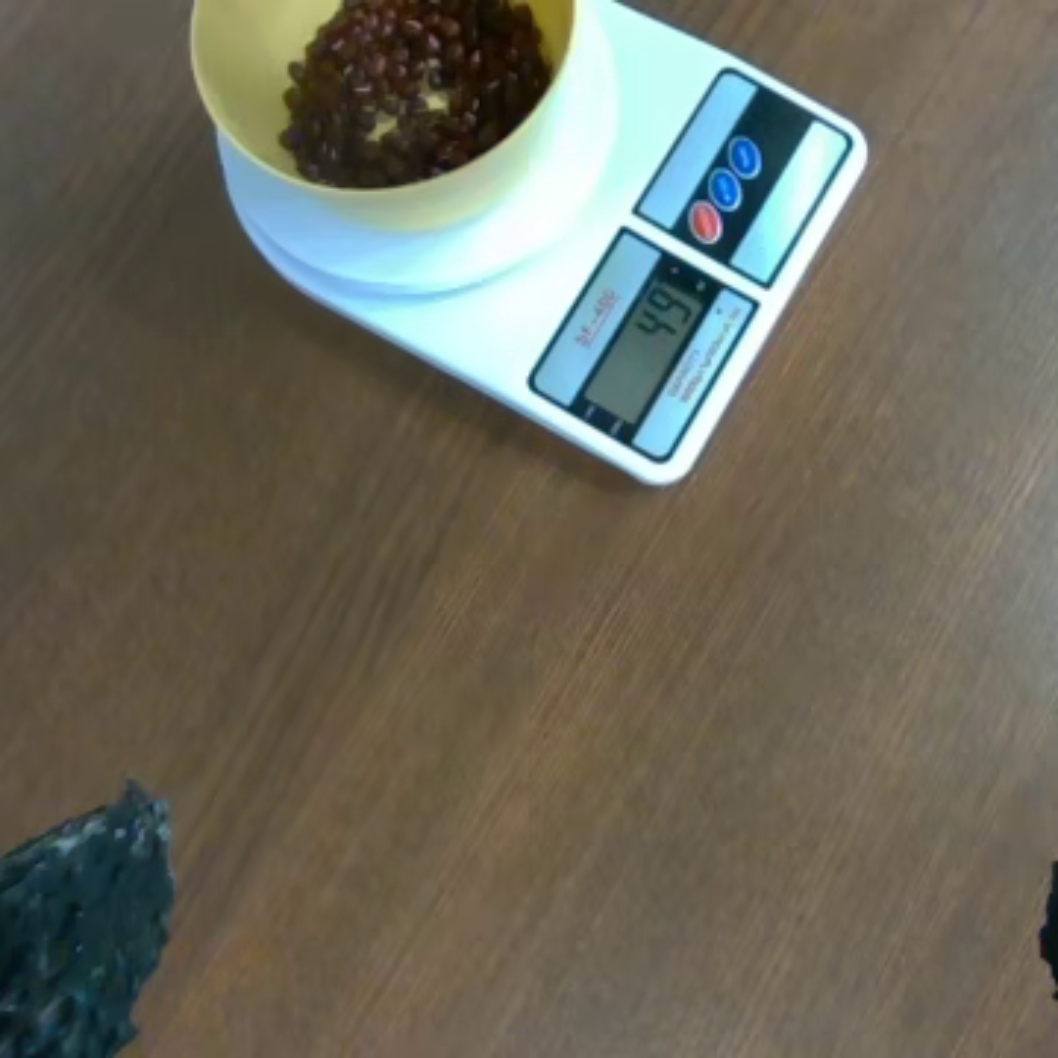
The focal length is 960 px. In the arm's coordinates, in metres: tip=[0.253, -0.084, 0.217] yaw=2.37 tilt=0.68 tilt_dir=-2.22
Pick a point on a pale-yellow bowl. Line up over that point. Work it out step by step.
Pale-yellow bowl: at (233, 83)
Spot straight below the gripper: (684, 781)
Error right in the image ≈ -0.141 m
Error up in the image ≈ 0.215 m
Image right, in the arm's axes = (cos(yaw), sin(yaw)) = (cos(2.37), sin(2.37)) = (-0.717, 0.697)
Image up, in the arm's axes = (-sin(yaw), cos(yaw)) = (-0.697, -0.717)
Move = error right × image right + error up × image up = -0.141 × (-0.717, 0.697) + 0.215 × (-0.697, -0.717) = (-0.049, -0.252) m
New position = tip + move = (0.253, -0.084) + (-0.049, -0.252) = (0.204, -0.336) m
Length of the move = √((-0.049)² + (-0.252)²) = 0.257 m
Lined up before the move (within 0.02 m)? 0.257 ≥ 0.02, so no
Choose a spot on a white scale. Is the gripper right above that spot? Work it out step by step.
White scale: at (595, 304)
Spot straight below the gripper: (684, 781)
Error right in the image ≈ -0.030 m
Error up in the image ≈ 0.161 m
Image right, in the arm's axes = (cos(yaw), sin(yaw)) = (cos(2.37), sin(2.37)) = (-0.717, 0.697)
Image up, in the arm's axes = (-sin(yaw), cos(yaw)) = (-0.697, -0.717)
Move = error right × image right + error up × image up = -0.030 × (-0.717, 0.697) + 0.161 × (-0.697, -0.717) = (-0.091, -0.136) m
New position = tip + move = (0.253, -0.084) + (-0.091, -0.136) = (0.162, -0.220) m
Length of the move = √((-0.091)² + (-0.136)²) = 0.164 m
Lined up (within 0.02 m)? 0.164 ≥ 0.02, so no
